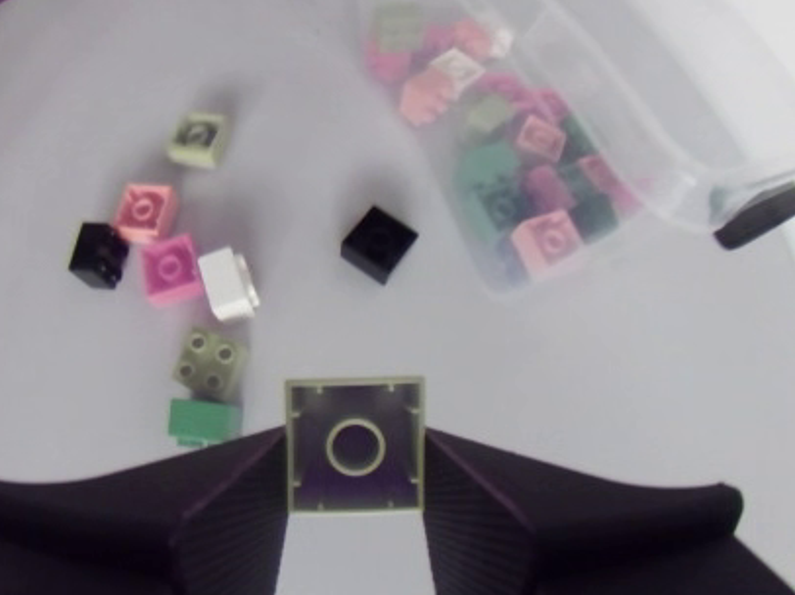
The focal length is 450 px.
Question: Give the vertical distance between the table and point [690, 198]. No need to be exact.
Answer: It's 17 centimetres up.

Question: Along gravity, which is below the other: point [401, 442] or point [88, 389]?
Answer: It's point [88, 389].

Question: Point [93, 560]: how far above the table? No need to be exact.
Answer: It's 20 centimetres up.

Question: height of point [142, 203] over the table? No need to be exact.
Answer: It's 2 centimetres up.

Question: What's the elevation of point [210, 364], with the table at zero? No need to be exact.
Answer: It's 2 centimetres up.

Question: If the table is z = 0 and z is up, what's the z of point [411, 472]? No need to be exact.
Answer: Its height is 13 centimetres.

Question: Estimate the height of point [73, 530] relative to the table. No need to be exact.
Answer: Its height is 20 centimetres.

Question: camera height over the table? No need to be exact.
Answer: It's 24 centimetres up.

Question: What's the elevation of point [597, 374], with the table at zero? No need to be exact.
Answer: Its height is 0 centimetres.

